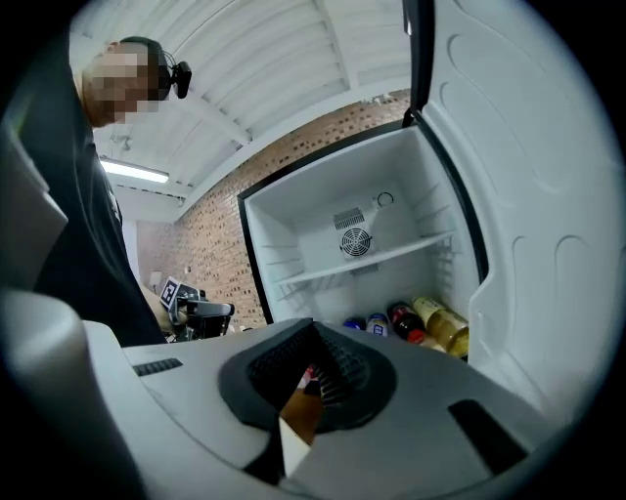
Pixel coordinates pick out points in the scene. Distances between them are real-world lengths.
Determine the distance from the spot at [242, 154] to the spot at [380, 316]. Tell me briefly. Looks like 2.22 metres.
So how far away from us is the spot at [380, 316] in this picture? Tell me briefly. I'd say 0.34 metres.
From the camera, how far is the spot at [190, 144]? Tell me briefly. Maybe 1.30 metres.
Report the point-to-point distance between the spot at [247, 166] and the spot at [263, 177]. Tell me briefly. Roughly 0.34 metres in a straight line.
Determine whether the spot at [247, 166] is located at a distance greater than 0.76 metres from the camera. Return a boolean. true
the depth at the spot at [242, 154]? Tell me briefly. 1.65 metres.
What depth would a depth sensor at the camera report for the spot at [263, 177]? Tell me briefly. Maybe 1.52 metres.
